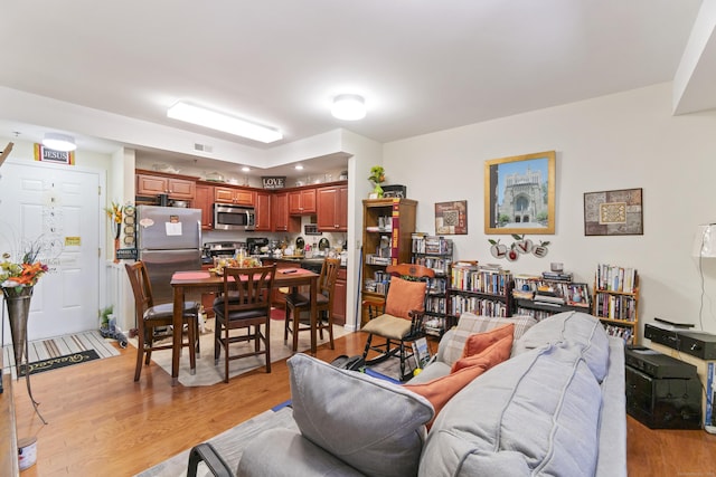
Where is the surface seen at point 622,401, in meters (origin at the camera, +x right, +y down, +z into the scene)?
(0.86, 0.53, 1.06)

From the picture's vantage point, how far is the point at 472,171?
160 inches

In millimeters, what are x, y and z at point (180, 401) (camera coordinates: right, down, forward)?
(-1385, 1276, 2525)

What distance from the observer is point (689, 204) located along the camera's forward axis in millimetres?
2814

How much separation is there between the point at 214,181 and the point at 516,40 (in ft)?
14.9

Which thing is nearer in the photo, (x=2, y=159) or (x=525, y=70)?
(x=2, y=159)

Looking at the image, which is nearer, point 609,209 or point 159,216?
point 609,209

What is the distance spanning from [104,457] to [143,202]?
3.40 meters

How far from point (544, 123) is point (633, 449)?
9.93ft

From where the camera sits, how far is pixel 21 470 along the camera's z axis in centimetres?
179

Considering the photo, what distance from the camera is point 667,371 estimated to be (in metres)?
2.28

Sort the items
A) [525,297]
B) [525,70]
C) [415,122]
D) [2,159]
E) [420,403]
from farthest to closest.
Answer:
1. [415,122]
2. [525,297]
3. [525,70]
4. [2,159]
5. [420,403]

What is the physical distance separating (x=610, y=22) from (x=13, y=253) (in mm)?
6055

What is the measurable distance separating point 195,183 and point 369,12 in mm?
3907

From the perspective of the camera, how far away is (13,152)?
3.79 m

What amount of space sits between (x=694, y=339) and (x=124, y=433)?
4.03 meters

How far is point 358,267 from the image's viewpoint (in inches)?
179

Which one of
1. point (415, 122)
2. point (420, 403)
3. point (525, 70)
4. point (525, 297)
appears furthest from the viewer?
point (415, 122)

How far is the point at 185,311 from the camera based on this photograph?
116 inches

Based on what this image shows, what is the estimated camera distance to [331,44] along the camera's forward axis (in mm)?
2383

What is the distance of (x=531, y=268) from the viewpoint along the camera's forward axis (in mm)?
3635

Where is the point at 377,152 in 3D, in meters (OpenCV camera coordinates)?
(0.29, -1.28, 4.82)

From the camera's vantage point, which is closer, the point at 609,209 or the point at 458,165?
the point at 609,209
